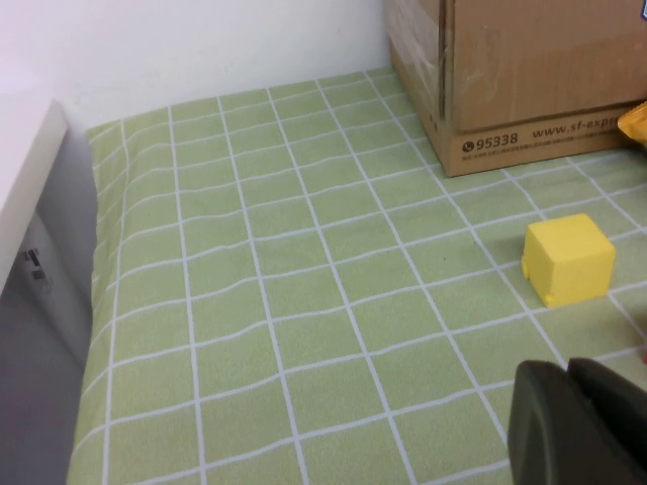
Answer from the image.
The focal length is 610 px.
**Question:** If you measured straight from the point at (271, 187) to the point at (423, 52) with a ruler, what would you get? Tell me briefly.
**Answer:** The point at (271, 187) and the point at (423, 52) are 158 mm apart.

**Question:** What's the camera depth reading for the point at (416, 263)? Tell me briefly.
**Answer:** Seen from the camera, the point at (416, 263) lies at a depth of 411 mm.

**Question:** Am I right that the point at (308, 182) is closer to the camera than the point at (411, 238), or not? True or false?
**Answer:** false

